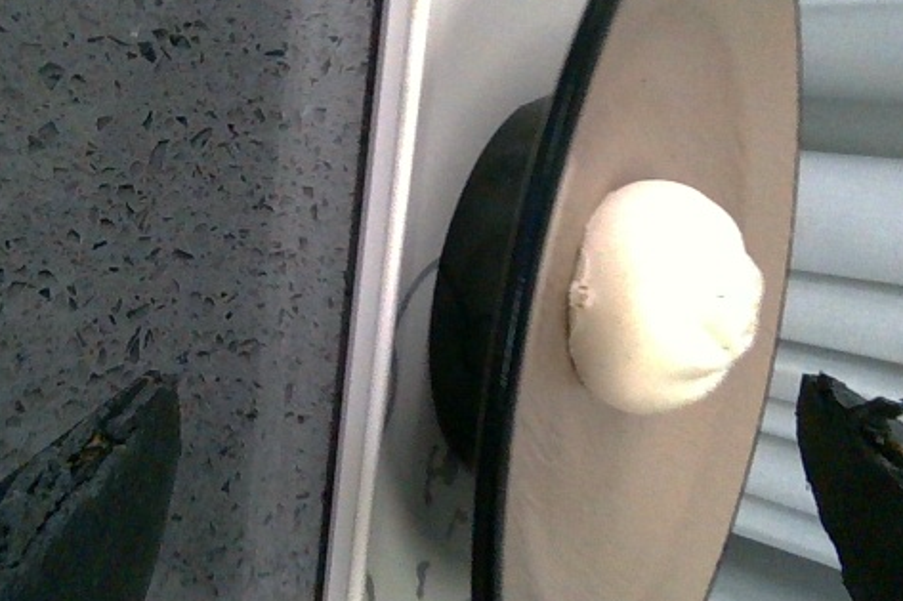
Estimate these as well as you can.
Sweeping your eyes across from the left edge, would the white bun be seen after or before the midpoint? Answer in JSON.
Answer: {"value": "after"}
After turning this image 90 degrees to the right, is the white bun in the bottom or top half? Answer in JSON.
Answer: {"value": "bottom"}
